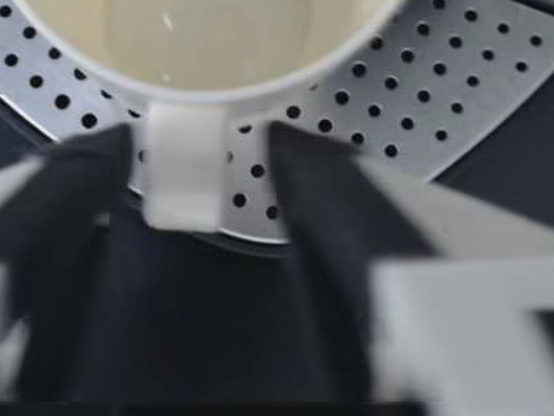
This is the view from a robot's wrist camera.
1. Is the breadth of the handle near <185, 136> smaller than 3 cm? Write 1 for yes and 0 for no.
1
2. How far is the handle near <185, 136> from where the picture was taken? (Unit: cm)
14
